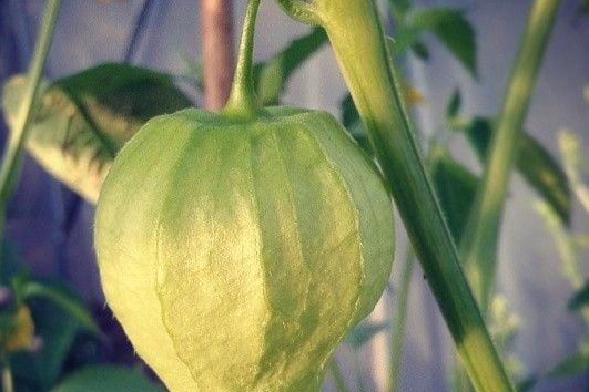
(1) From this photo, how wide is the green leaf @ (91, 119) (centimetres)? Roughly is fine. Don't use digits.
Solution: Three centimetres
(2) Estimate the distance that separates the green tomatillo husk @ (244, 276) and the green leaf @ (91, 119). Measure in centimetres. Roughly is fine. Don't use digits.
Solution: Eight centimetres
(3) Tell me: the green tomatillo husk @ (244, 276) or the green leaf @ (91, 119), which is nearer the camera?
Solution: The green tomatillo husk
